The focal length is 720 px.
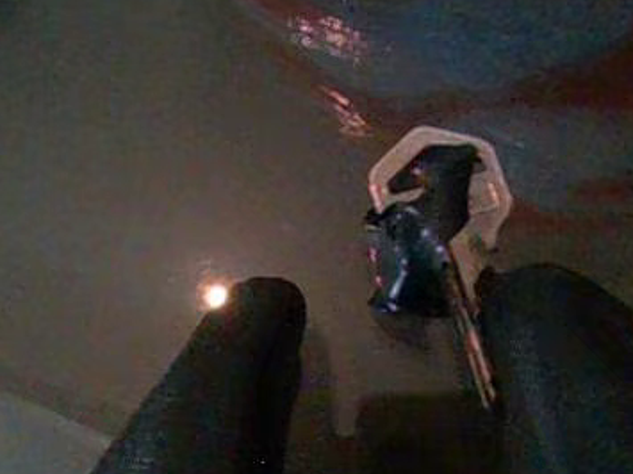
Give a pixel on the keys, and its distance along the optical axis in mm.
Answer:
[432,237], 103 mm

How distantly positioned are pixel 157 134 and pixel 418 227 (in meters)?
0.065

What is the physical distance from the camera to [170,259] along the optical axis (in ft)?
0.440

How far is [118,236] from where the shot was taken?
13.7 centimetres

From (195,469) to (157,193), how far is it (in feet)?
0.276

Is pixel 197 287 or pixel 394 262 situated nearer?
pixel 394 262

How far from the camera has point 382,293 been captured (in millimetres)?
112

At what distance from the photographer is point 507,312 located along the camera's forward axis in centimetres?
8.5

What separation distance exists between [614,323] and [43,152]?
11.4cm

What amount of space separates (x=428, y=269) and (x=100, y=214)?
0.226 feet

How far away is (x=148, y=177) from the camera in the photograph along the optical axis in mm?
141

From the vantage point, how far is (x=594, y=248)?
0.417 ft

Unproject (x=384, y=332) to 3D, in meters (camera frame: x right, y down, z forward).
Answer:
(0.011, 0.016, 0.121)

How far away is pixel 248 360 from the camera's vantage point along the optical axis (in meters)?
0.078

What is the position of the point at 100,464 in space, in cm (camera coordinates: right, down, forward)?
(-2.0, 2.1, 6.6)

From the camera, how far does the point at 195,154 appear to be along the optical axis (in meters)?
0.142

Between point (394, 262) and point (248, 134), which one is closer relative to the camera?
point (394, 262)
